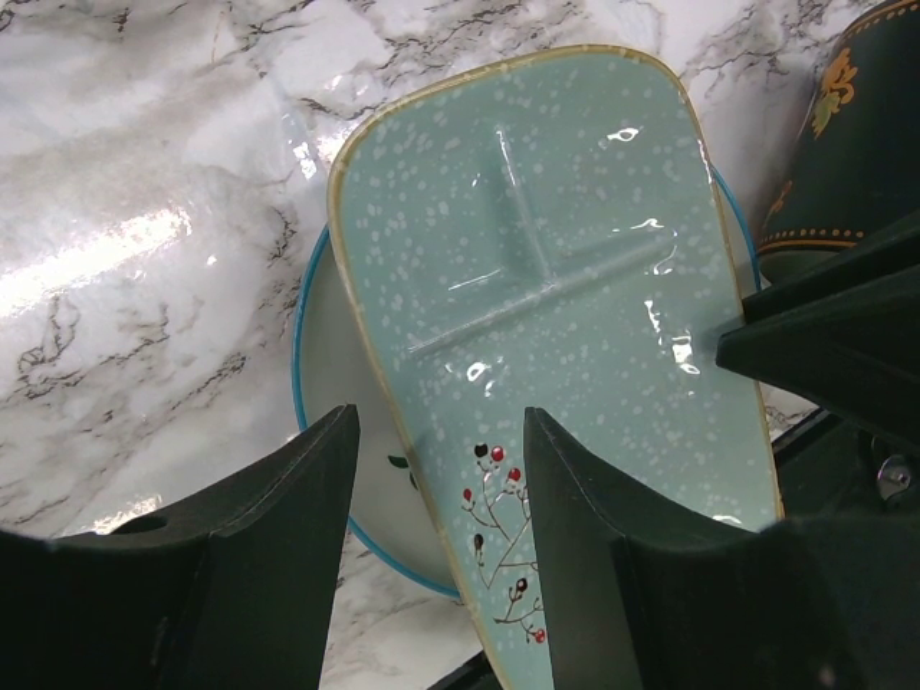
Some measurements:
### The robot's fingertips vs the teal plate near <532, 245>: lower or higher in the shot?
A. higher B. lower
B. lower

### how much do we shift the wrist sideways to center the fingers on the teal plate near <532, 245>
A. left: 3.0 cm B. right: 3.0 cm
B. right: 3.0 cm

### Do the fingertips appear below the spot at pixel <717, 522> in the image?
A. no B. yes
A. no

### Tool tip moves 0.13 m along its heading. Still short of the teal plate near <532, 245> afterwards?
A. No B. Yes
A. No

